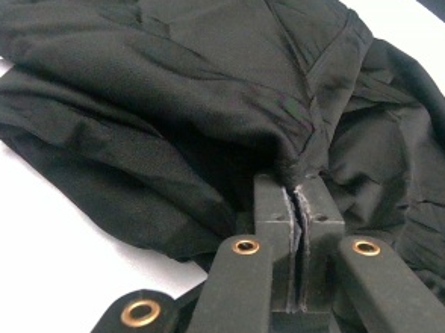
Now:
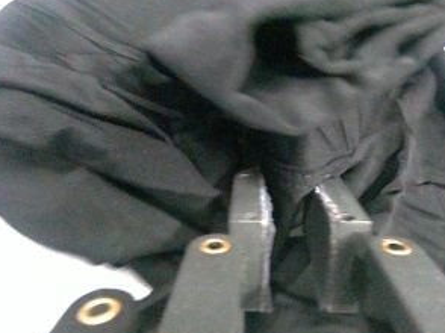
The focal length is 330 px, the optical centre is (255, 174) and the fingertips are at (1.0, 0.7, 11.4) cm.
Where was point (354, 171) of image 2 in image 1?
[364, 184]
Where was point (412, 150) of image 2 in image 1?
[413, 172]
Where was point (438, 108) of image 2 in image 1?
[431, 137]
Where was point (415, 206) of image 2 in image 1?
[416, 220]
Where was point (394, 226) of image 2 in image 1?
[402, 237]
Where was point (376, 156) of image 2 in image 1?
[386, 175]
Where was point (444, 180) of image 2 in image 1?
[439, 199]
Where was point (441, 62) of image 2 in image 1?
[431, 97]
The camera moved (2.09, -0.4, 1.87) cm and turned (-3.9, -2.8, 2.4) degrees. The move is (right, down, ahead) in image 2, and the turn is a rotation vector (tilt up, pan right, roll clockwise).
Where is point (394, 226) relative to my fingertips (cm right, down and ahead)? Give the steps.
Match in image 1: (402, 237)
Lens distortion: small
Without the rotation = (402, 237) rotated by (3.9, 2.8, -2.4) degrees = (422, 209)
Shift in x = 422 - 394 = 28 px
Pixels from centre = 422 - 255 = 167 px
Depth = (focal length * move right - pixels from centre * move ahead) / shift = (330 * 2.09 - 167 * 1.87) / 28 = (689.7 - 312.29) / 28 = 377.41 / 28 = 13.5 cm
Right of the camera = (x - centre x) * depth / focal length = (394 - 255) * 13.5 / 330 = 5.7 cm
Down from the camera = (y - centre y) * depth / focal length = (226 - 174) * 13.5 / 330 = 2.1 cm
Offset = (right, down, depth) - fingertips = (5.7, 2.1, 13.5) - (1.0, 0.7, 11.4) = (4.7, 1.4, 2.1) cm
Between the fingers? no
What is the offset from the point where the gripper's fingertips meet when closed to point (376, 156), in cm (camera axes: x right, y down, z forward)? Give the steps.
Match in image 1: (386, 175)
Lens distortion: small
Without the rotation = (386, 175) rotated by (3.9, 2.8, -2.4) degrees = (405, 146)
Shift in x = 405 - 376 = 29 px
Pixels from centre = 405 - 255 = 150 px
Depth = (focal length * move right - pixels from centre * move ahead) / shift = (330 * 2.09 - 150 * 1.87) / 29 = (689.7 - 280.5) / 29 = 409.2 / 29 = 14.1 cm
Right of the camera = (x - centre x) * depth / focal length = (376 - 255) * 14.1 / 330 = 5.2 cm
Down from the camera = (y - centre y) * depth / focal length = (156 - 174) * 14.1 / 330 = -0.8 cm
Offset = (right, down, depth) - fingertips = (5.2, -0.8, 14.1) - (1.0, 0.7, 11.4) = (4.2, -1.5, 2.7) cm
Between the fingers? no
